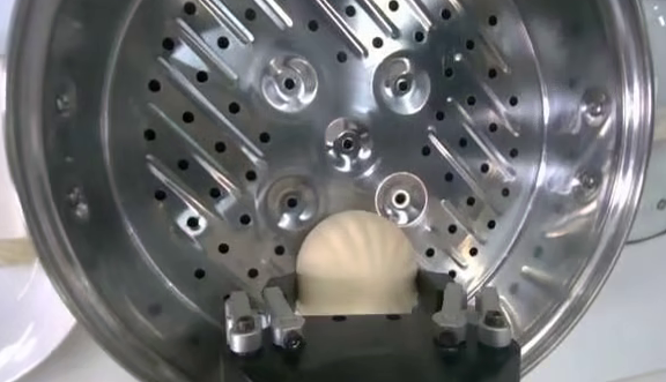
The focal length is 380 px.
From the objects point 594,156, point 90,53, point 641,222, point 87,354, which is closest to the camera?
point 90,53

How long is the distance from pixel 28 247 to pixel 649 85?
0.461 metres

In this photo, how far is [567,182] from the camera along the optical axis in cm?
23.9

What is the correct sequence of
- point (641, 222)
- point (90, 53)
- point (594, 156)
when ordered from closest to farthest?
point (90, 53)
point (594, 156)
point (641, 222)

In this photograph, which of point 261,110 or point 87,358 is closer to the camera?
point 261,110

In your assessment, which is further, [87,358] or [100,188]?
[87,358]

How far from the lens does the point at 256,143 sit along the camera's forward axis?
23.7 cm

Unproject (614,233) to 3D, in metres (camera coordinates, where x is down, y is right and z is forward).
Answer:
(0.023, 0.154, 0.199)

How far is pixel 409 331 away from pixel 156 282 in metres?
0.161

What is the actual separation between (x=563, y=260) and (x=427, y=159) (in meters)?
0.103

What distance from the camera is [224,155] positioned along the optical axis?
0.236 m

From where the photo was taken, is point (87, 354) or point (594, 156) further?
point (87, 354)

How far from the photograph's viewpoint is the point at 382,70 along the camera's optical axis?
24.1 centimetres

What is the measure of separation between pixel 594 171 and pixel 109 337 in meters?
0.267

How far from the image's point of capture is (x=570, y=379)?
49.4 cm

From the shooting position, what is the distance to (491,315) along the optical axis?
0.507 ft

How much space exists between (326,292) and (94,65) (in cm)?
16.9

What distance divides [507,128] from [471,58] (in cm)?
5.5

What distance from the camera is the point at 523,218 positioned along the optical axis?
0.267m

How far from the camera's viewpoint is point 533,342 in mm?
204

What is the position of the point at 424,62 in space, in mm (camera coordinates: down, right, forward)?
(-82, 59, 244)

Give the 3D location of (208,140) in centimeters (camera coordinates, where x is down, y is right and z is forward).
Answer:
(-3.1, -7.5, 23.3)

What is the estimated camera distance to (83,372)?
0.389m
